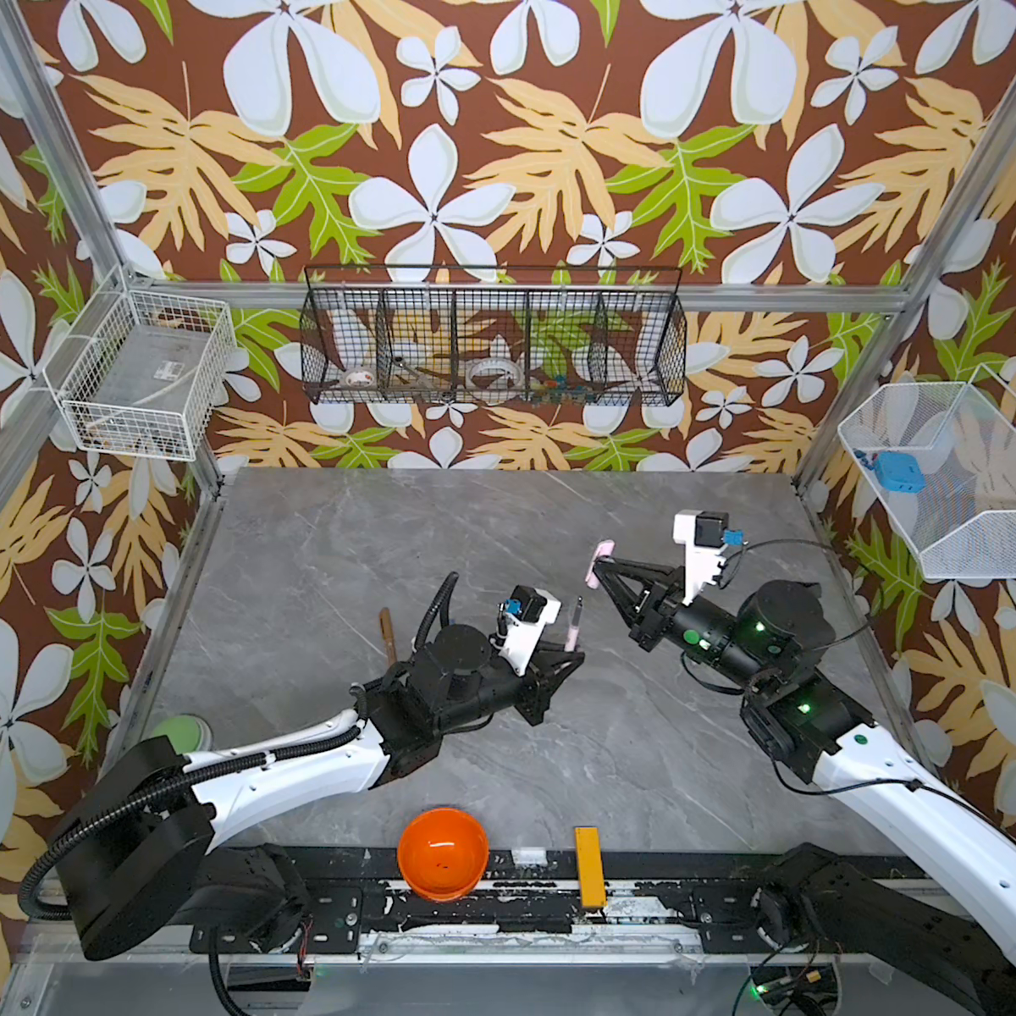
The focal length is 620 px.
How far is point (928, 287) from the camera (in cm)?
92.0
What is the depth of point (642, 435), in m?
1.19
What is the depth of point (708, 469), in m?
1.25
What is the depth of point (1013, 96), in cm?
75.6
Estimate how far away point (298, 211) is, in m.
0.87
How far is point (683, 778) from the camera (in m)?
0.87
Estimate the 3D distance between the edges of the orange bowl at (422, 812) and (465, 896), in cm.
10.9
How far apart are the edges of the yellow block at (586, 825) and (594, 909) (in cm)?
9.4
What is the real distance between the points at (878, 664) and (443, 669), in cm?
83.3
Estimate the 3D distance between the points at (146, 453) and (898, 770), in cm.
90.6
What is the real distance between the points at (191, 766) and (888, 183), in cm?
108.0
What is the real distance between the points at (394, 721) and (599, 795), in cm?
39.4
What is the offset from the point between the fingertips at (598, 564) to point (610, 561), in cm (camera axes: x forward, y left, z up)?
-0.5, -1.3, 0.3
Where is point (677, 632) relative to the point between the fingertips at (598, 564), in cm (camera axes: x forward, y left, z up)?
-6.3, -6.8, -6.6
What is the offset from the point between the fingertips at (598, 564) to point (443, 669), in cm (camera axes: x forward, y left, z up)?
-11.0, 16.6, -9.4
